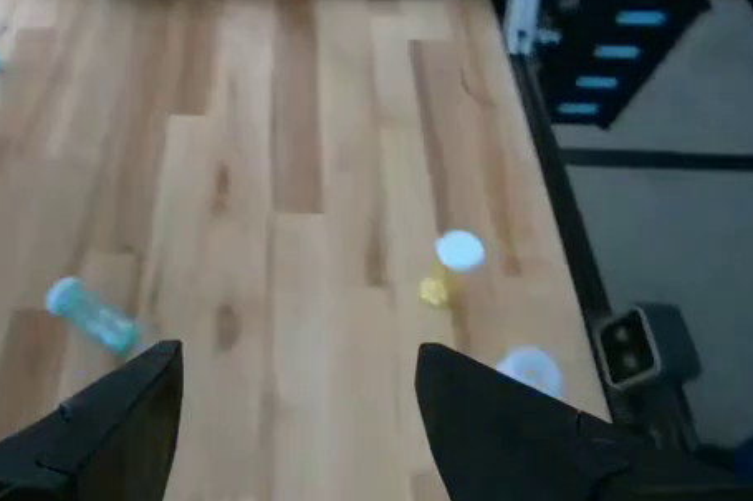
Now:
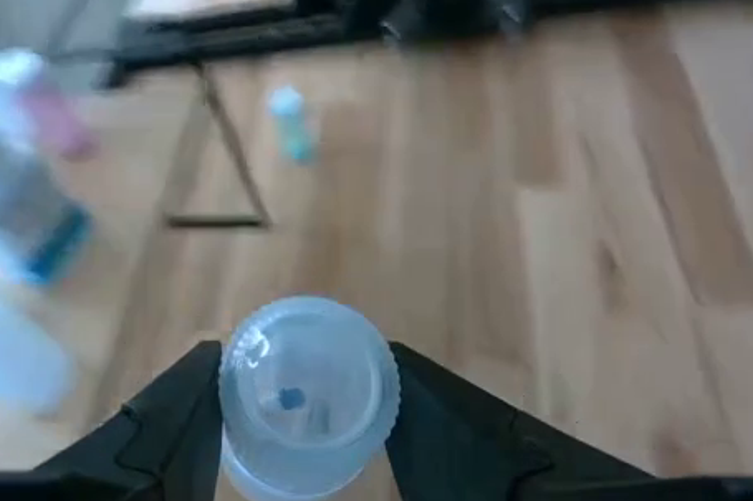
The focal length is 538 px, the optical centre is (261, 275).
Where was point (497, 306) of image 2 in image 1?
[128, 209]
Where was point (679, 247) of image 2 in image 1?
[276, 167]
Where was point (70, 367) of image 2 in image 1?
out of view
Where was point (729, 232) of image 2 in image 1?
[312, 158]
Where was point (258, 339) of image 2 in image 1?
moved
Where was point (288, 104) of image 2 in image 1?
out of view
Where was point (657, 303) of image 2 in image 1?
[249, 209]
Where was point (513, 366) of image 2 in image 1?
[129, 256]
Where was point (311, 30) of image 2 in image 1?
out of view
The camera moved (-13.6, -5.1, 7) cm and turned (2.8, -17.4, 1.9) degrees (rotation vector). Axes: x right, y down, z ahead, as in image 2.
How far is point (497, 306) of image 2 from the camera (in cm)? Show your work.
Same point in image 1: (128, 209)
Lens distortion: small
With the camera's turn undone = (128, 209) rotated by (-2.8, 17.4, -1.9) degrees = (293, 239)
Shift in x = 293 − 497 = -204 px
Pixels from centre = 293 − 261 = 32 px
Depth = (focal length × move right − pixels from centre × move ahead) ÷ shift = (538 × (-13.6) − 32 × 7) ÷ (-204) = (-7316.8 − 224) ÷ (-204) = -7540.8 ÷ (-204) = 37.0 cm
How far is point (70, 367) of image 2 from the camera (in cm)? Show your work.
Same point in image 1: out of view, so can't triangulate
Estimated depth ≈ 24.8 cm
